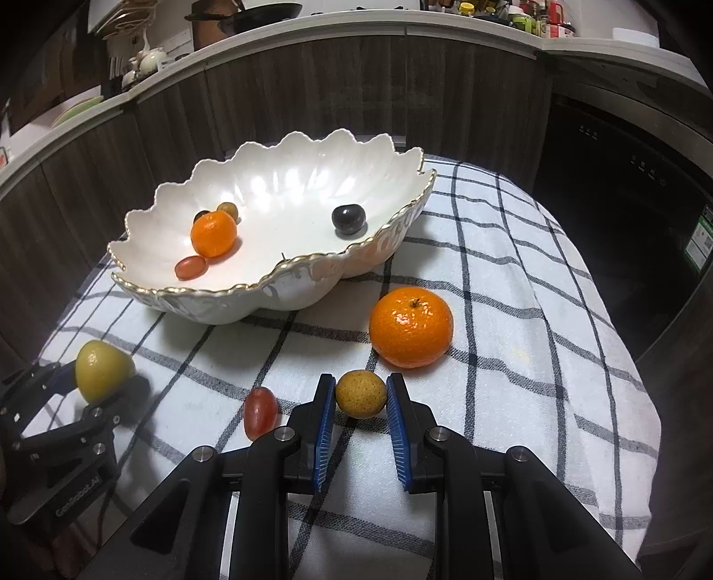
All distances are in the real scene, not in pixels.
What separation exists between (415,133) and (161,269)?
0.714m

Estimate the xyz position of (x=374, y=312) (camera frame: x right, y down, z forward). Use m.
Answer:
(0.008, 0.002, 0.147)

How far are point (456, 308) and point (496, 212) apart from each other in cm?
15.4

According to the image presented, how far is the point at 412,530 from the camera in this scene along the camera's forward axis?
9.1cm

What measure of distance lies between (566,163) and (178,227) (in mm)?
776

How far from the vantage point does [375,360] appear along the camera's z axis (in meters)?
0.156

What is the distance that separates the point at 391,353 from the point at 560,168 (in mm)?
708

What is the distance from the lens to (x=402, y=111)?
0.599 metres

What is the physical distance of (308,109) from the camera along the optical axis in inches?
24.26

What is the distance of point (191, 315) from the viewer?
0.129 metres

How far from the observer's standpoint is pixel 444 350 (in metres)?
0.138

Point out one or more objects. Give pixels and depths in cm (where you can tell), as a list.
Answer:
- small brown fruit [227,209]
- checked cloth [512,312]: 16.7 cm
- mandarin [214,234]: 20.4 cm
- bowl [276,290]: 12.3 cm
- small yellow-brown fruit [360,393]: 10.4 cm
- red grape tomato [260,411]: 12.4 cm

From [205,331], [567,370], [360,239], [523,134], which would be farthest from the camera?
[523,134]

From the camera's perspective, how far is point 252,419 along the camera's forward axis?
121 millimetres

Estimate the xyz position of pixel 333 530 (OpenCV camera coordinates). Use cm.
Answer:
(-1.2, 10.0, 9.4)

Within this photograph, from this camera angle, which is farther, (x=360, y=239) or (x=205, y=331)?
(x=360, y=239)

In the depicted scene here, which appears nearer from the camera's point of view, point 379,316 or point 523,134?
point 379,316

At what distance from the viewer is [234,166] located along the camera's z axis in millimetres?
283
